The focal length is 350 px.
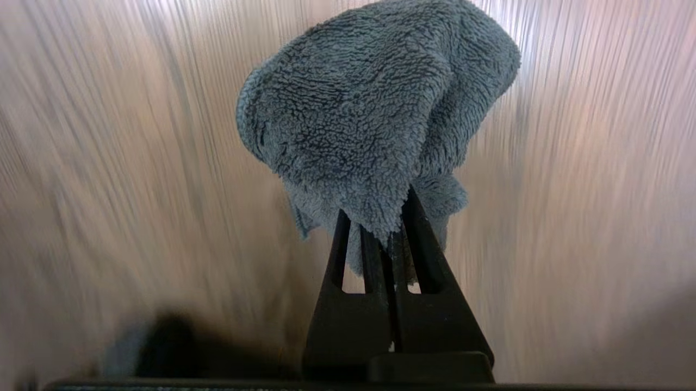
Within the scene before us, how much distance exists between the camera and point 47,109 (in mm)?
426

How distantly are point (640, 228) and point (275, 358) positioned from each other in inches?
22.32

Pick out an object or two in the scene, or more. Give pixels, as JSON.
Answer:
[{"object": "cloth", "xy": [376, 109]}]

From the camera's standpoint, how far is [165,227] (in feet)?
1.596

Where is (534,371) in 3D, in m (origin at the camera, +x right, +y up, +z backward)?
(0.294, -0.282, -0.555)

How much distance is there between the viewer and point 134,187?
1.523ft

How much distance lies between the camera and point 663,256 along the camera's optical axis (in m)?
0.480

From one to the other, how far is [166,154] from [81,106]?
0.113 m

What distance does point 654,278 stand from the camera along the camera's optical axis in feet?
1.619

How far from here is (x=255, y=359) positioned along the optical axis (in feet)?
1.861

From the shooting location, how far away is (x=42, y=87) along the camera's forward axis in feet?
1.368

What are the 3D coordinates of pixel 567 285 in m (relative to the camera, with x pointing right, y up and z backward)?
(0.310, -0.128, -0.494)

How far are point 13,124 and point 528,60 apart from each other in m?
0.629

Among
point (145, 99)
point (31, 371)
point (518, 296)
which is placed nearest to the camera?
point (145, 99)

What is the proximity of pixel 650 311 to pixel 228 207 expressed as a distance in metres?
0.634

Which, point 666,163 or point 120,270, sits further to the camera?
point 120,270

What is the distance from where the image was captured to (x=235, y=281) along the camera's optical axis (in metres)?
0.515

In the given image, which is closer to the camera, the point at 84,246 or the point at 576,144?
the point at 576,144
